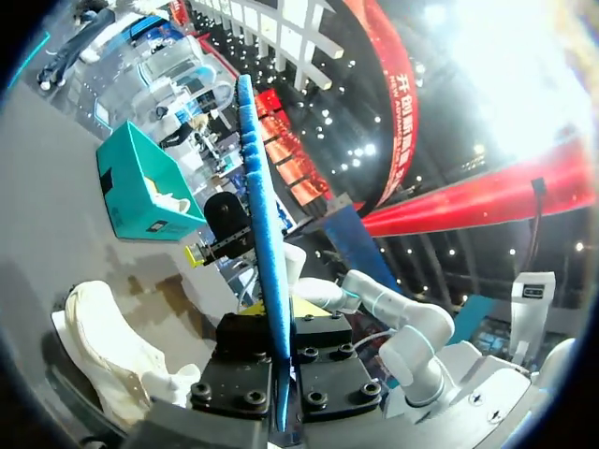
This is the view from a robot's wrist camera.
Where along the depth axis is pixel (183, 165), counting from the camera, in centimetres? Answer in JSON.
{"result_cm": 415.6}
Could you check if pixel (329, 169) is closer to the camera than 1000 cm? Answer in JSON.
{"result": true}
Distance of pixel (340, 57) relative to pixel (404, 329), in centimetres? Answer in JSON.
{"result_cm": 502.3}
